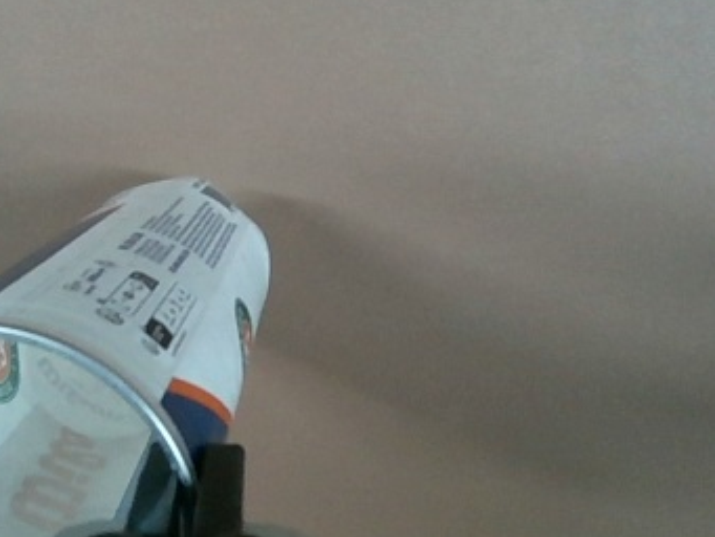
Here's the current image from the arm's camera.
Comparing the can at (118, 336) with the spot at pixel (9, 38), the object at greater depth is the spot at pixel (9, 38).
Straight-line distance, the spot at pixel (556, 458) to the can at (118, 336): 30 centimetres.
From where the picture was taken, the spot at pixel (290, 416) is about 41 centimetres away.
The range from the camera to the spot at pixel (556, 458) is 42 centimetres.
